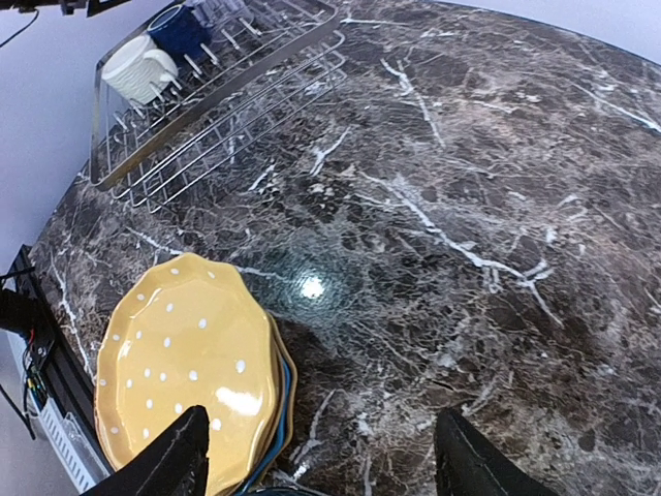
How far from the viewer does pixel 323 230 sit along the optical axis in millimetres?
327

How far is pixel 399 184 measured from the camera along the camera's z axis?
32.1cm

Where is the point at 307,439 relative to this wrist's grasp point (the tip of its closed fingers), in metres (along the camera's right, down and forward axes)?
(-0.011, 0.100, 0.160)

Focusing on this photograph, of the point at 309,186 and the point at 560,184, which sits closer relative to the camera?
the point at 560,184

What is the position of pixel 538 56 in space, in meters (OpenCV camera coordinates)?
(0.265, -0.234, 0.331)

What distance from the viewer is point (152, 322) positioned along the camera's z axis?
0.279 meters

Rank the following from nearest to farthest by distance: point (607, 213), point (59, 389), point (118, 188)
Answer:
point (607, 213) → point (59, 389) → point (118, 188)

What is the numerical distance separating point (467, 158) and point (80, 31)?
69.3cm

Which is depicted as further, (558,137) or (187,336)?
(558,137)

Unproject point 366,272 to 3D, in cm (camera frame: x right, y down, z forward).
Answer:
(3.8, 2.0, 29.7)

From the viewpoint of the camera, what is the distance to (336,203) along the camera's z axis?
0.335 meters

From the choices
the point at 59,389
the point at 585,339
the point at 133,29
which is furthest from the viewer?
the point at 133,29

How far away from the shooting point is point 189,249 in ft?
1.222

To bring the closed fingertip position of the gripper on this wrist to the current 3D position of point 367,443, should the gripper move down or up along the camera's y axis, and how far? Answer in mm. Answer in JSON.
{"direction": "down", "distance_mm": 95}

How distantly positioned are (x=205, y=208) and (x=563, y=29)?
1.738 ft

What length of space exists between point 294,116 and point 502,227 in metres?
0.268

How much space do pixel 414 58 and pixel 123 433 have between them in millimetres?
508

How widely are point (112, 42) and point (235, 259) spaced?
56.6 centimetres

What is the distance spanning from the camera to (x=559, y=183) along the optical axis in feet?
0.882

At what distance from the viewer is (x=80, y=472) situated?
297mm

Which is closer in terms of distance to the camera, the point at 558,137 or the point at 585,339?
the point at 585,339

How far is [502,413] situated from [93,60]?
813 millimetres

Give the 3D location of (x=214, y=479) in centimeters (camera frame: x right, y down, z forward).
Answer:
(-7.1, 15.4, 19.4)

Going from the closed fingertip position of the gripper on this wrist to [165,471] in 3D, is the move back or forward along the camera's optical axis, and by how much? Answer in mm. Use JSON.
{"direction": "back", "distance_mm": 30}

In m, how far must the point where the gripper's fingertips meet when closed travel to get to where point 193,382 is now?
0.178

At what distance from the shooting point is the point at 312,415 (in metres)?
0.261

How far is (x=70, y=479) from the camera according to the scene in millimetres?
297
